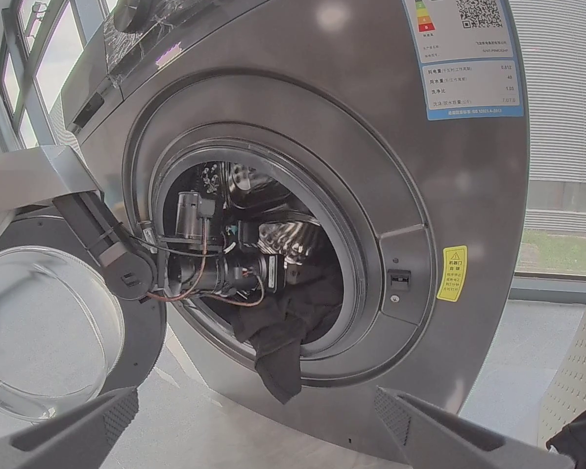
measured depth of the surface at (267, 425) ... 52.9 cm
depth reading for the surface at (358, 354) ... 30.2 cm
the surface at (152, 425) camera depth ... 53.9 cm
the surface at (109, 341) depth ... 33.9 cm
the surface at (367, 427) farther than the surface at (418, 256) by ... 15.2 cm
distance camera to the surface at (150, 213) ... 36.3 cm
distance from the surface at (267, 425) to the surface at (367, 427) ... 29.1 cm
